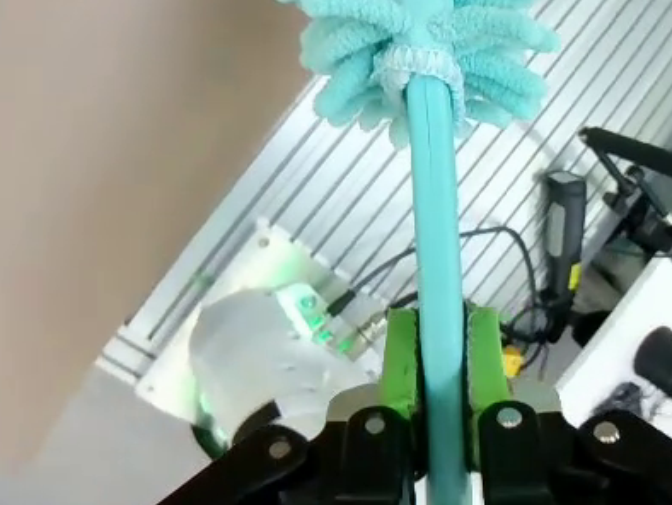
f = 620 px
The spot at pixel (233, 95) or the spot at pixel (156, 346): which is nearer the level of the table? spot at pixel (156, 346)
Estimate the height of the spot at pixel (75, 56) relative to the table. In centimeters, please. 14.7
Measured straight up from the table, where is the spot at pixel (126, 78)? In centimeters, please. 14.7
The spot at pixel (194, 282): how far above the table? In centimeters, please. 0.0
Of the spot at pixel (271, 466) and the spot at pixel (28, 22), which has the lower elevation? spot at pixel (28, 22)
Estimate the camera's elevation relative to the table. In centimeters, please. 59.5
